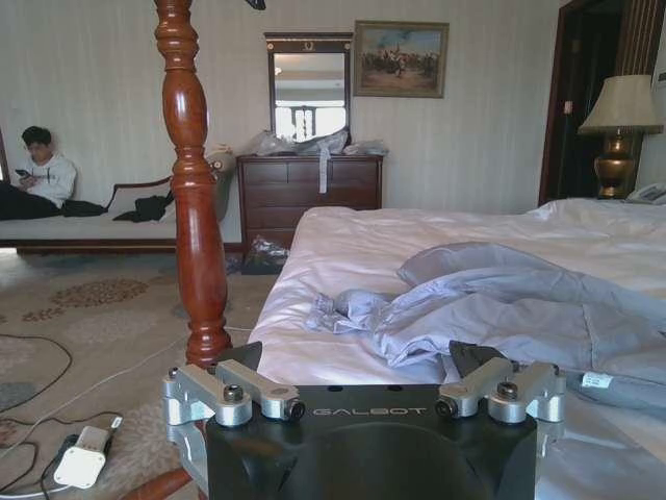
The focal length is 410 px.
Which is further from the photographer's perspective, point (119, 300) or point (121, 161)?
point (121, 161)

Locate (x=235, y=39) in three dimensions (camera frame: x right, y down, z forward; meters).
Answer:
(-0.858, -1.871, 3.522)

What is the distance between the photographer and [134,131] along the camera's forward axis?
12.057ft

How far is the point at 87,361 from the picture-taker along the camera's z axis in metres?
1.800

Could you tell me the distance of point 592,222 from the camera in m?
1.539

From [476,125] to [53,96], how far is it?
149.42 inches

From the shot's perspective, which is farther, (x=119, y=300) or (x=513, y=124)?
(x=513, y=124)

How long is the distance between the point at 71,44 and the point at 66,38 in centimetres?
5.9

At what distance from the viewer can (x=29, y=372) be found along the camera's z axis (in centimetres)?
171.0

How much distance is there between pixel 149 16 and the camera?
3.461 metres

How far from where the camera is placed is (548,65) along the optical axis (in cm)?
364.4

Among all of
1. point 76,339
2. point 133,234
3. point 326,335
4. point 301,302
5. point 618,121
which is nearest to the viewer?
point 326,335

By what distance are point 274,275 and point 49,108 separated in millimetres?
2575

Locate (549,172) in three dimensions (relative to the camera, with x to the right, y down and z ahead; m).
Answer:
(1.974, -0.761, 3.737)

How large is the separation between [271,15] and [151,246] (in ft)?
7.209

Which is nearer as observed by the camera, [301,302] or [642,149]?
[301,302]

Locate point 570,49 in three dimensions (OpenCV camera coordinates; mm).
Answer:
(2027, -1768, 3487)

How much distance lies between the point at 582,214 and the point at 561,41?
269.1cm

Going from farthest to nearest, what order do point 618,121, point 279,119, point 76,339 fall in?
point 279,119 → point 618,121 → point 76,339

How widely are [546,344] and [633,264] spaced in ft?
2.299

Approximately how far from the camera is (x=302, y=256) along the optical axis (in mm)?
1042

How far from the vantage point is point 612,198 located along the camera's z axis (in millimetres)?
2549

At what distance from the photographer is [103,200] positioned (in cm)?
380.2
